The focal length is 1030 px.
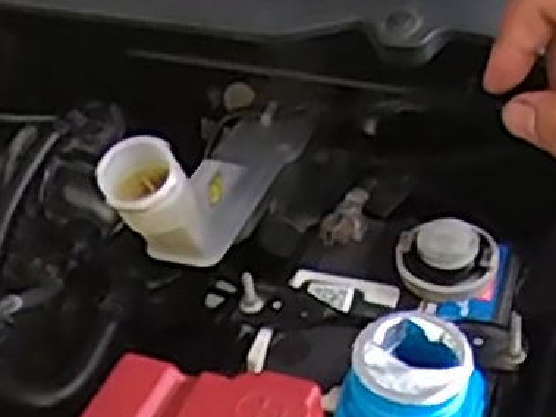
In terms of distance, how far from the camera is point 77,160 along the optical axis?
67.4 cm

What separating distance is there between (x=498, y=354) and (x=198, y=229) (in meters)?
0.178

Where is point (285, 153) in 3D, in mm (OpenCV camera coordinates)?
(5, -36, 680)

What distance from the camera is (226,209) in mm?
624

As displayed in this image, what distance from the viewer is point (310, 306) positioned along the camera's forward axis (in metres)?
0.542

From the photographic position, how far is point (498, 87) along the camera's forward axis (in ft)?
1.209

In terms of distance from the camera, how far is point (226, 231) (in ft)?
2.009

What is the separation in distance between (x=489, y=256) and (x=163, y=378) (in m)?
0.183

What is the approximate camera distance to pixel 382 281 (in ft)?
1.803

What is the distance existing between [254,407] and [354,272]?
12.3cm

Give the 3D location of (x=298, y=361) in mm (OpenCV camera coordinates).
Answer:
(11, 77, 521)

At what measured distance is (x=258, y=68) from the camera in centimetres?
71.1

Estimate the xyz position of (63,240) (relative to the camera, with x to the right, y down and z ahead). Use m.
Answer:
(-0.134, 0.020, 0.675)

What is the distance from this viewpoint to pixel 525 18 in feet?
1.117

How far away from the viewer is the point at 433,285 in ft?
1.768
